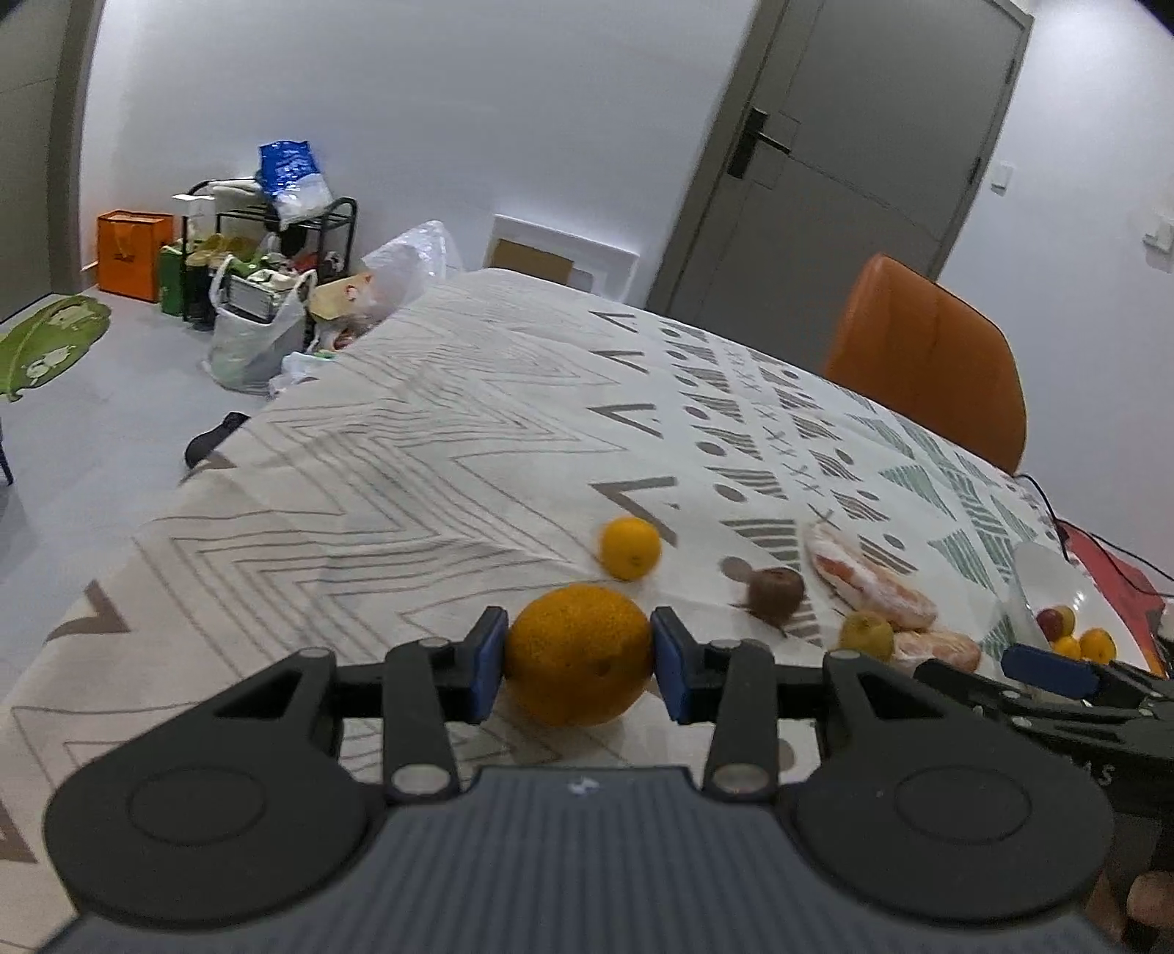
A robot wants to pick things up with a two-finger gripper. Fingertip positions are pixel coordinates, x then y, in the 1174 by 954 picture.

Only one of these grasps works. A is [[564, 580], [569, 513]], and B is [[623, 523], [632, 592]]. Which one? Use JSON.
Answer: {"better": "B", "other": "misses"}

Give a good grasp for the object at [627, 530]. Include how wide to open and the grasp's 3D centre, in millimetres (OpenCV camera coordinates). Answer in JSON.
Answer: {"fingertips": [[549, 546], [696, 560]], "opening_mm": 64, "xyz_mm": [18, 26, 218]}

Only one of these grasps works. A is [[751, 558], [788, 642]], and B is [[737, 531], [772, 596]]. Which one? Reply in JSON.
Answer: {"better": "A", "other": "finger_hits_object"}

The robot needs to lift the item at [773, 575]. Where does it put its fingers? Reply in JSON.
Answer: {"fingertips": [[760, 566], [784, 633]]}

